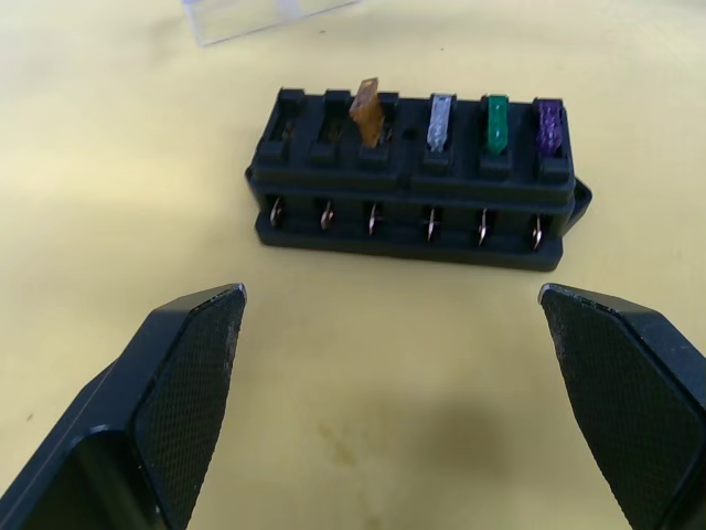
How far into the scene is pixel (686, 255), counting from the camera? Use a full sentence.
Relative to the camera, pixel (686, 255) sits at a depth of 12.8 centimeters.
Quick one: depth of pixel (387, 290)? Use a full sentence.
From the viewpoint of this photo, pixel (387, 290) is 13.2 centimeters away.
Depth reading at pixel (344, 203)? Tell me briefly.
The distance between the lens and pixel (344, 203) is 13.2 centimeters.
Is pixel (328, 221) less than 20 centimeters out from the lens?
Yes.
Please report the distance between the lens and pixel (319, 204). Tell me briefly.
The camera sees pixel (319, 204) at a depth of 13.6 centimeters.
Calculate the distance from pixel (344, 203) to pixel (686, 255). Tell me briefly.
The estimated distance from pixel (686, 255) to pixel (344, 203) is 10.5 centimeters.
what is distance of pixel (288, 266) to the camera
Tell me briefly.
The camera depth at pixel (288, 266) is 13.9 centimeters.
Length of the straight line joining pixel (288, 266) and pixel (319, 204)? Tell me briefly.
The distance separating pixel (288, 266) and pixel (319, 204) is roughly 2.2 centimeters.
